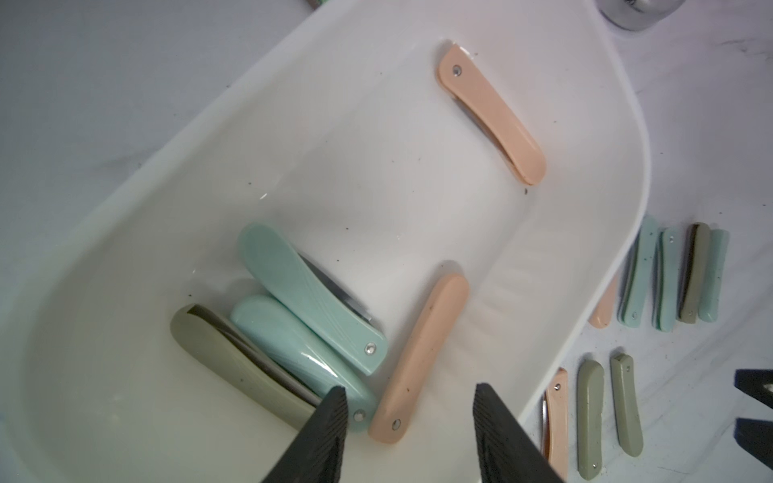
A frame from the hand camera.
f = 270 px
| the mint-green knife at 275,264 depth estimate | 5 inches |
| the mint-green knife at 275,264 lateral side vs the fingertips | left |
| Image up/down needed from the tool axis for the mint-green knife at 275,264 | up |
